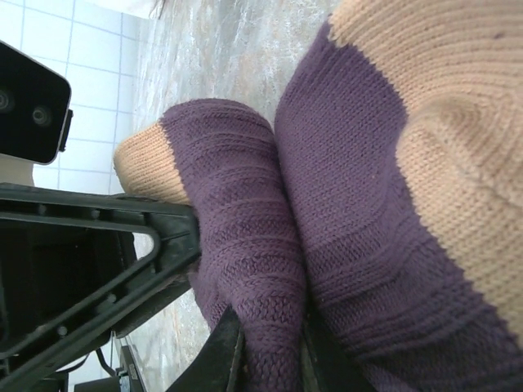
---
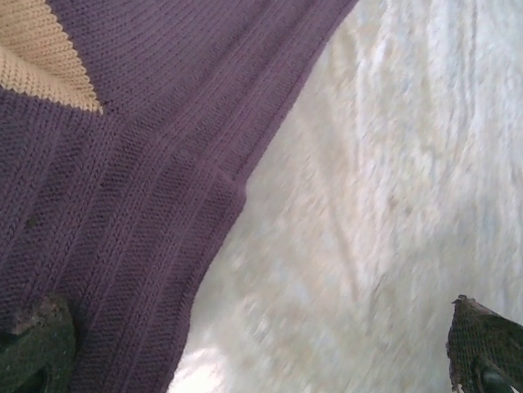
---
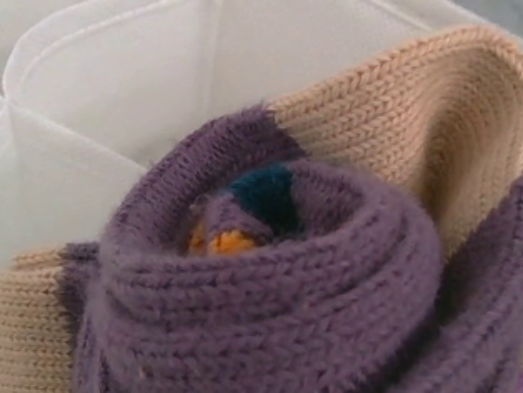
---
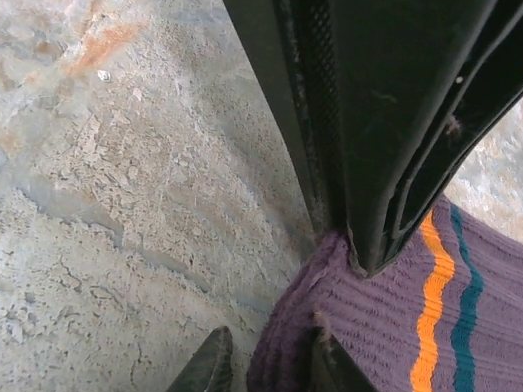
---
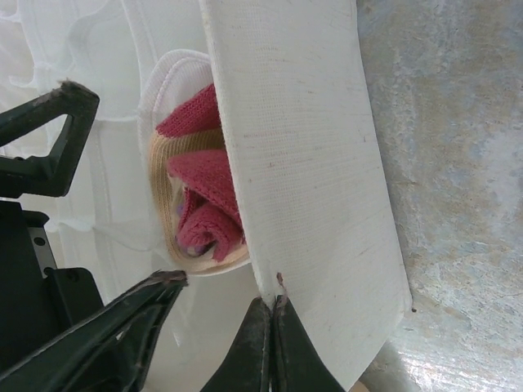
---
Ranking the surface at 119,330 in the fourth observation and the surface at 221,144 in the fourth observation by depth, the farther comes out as the surface at 221,144 in the fourth observation.
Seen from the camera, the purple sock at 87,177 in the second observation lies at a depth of nine centimetres.
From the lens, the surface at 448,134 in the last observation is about fourteen centimetres away.
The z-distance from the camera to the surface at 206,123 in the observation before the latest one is thirteen centimetres.
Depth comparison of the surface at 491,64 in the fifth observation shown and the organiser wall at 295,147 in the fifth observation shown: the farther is the surface at 491,64 in the fifth observation shown.
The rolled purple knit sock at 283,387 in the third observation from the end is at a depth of six centimetres.
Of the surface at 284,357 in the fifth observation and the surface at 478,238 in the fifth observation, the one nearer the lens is the surface at 284,357 in the fifth observation.
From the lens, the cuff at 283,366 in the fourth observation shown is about nine centimetres away.
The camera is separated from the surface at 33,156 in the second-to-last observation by ten centimetres.
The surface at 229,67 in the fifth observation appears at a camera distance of nine centimetres.
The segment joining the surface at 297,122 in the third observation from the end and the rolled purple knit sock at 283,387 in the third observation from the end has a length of four centimetres.
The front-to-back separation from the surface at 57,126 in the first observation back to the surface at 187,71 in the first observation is twelve centimetres.
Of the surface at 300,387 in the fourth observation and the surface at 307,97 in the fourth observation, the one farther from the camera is the surface at 300,387 in the fourth observation.
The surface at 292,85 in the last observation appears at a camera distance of eleven centimetres.
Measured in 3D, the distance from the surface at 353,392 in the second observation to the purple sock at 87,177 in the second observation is fourteen centimetres.
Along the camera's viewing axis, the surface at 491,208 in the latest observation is fourteen centimetres out.
